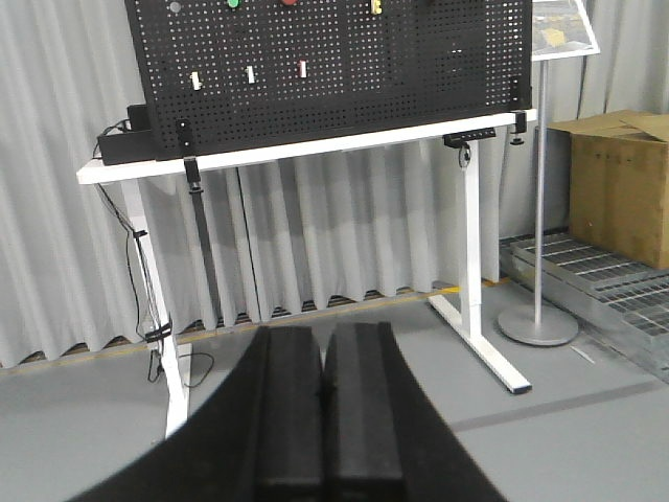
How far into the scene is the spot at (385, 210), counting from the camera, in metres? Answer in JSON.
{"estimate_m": 2.12}
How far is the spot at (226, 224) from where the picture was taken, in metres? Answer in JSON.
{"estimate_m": 1.99}
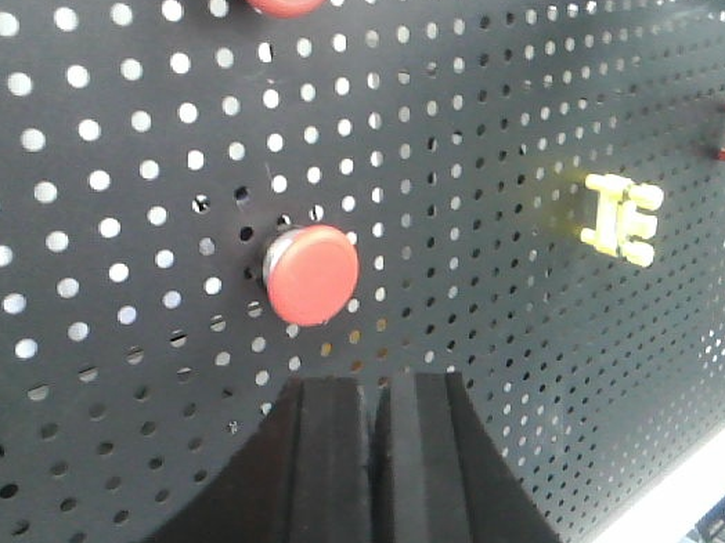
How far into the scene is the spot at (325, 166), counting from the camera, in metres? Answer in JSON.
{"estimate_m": 0.27}
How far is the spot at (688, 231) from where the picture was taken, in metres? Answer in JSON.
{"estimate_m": 0.50}
